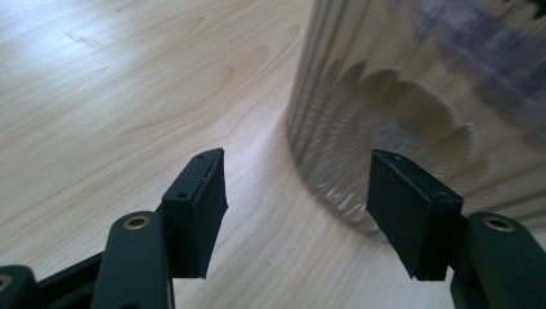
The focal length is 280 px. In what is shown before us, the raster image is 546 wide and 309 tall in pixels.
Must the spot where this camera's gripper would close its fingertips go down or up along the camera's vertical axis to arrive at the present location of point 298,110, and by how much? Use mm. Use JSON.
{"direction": "up", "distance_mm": 40}

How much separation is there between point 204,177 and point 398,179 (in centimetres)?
5.8

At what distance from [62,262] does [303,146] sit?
0.509 ft

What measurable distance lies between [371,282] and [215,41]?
0.22 metres

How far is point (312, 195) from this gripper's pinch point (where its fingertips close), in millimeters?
77

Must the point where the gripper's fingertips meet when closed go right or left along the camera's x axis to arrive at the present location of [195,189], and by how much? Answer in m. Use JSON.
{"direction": "left", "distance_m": 0.031}

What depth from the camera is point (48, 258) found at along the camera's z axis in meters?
0.14

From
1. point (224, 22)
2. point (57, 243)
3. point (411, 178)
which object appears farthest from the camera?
point (224, 22)

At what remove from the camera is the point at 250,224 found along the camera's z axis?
169 millimetres

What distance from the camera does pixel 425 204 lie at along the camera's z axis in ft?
0.23

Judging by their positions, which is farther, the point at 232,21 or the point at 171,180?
the point at 232,21

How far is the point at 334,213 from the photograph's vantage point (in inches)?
7.20

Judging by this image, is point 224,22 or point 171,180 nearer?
point 171,180

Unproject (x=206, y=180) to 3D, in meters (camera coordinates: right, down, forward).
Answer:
(-0.019, 0.008, 0.082)

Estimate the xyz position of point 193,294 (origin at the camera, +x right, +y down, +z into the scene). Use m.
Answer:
(-0.041, 0.073, 0.145)

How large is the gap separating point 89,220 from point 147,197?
0.104ft

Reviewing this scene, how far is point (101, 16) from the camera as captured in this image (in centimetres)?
23.5

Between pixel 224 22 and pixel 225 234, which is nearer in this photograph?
pixel 225 234

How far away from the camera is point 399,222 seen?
0.270 ft

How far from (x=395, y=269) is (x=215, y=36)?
229 millimetres

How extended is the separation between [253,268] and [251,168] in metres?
0.06

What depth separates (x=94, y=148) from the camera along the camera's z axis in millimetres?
176

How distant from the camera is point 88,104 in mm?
191

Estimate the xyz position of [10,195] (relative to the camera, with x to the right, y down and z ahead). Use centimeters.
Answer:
(-14.5, 2.2, 15.4)

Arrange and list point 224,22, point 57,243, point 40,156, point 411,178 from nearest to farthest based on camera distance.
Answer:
1. point 411,178
2. point 57,243
3. point 40,156
4. point 224,22

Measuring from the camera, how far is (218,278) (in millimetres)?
151

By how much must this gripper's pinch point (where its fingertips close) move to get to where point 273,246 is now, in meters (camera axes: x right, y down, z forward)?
(-0.009, 0.047, 0.051)
